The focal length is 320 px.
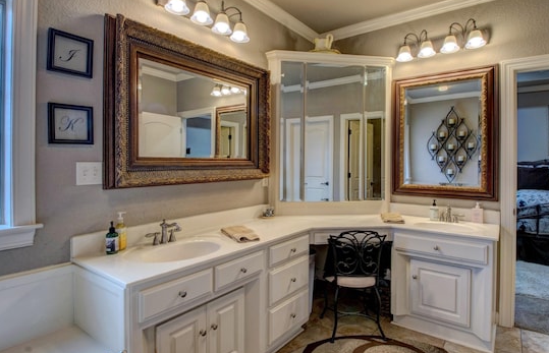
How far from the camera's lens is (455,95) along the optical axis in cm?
272

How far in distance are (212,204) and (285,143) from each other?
89 cm

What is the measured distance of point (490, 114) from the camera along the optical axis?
8.35 ft

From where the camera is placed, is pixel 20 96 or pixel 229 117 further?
pixel 229 117

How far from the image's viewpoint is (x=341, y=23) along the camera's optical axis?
3175 mm

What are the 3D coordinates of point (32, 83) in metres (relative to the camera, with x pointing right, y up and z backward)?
(-1.11, 0.43, -1.52)

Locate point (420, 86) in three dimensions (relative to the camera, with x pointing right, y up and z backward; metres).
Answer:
(1.35, 0.83, -2.89)

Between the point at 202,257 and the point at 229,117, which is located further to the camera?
the point at 229,117

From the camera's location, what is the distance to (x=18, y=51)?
1484mm

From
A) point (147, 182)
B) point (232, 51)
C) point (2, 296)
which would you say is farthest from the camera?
point (232, 51)

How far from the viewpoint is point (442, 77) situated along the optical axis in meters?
2.75

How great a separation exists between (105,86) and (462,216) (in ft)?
9.16

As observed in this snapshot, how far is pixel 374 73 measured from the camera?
2988 mm

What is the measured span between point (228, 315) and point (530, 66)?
2818mm

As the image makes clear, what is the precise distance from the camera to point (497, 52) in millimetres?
2498

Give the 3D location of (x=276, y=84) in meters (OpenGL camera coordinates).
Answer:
(0.02, 0.82, -2.84)

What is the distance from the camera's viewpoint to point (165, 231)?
1996 mm

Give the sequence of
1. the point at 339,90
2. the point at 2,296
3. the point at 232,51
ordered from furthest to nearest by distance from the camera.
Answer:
the point at 339,90 > the point at 232,51 > the point at 2,296

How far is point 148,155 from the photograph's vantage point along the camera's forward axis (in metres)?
1.98

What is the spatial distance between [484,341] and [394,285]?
0.67 metres

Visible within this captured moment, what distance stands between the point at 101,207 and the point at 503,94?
299cm

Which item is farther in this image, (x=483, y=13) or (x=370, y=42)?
(x=370, y=42)

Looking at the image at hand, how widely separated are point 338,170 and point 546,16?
1981mm
